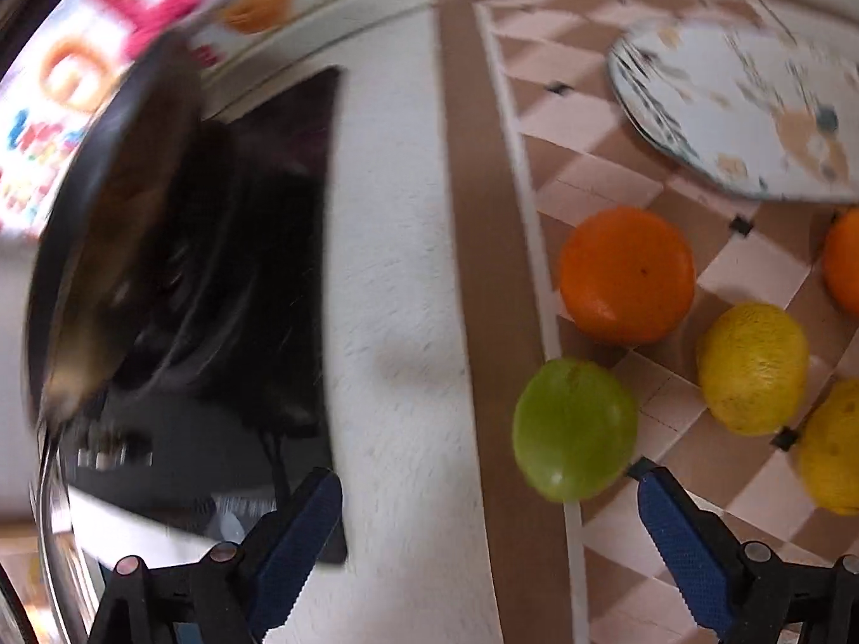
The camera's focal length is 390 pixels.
If this photo were printed on clear film and viewed from the front, would the green apple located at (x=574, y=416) be on the right or left of the yellow fruit located at (x=754, y=354)? left
Suppose the green apple gets carried past the yellow fruit located at (x=754, y=354) to its far side. Would it go left or right across the image? right
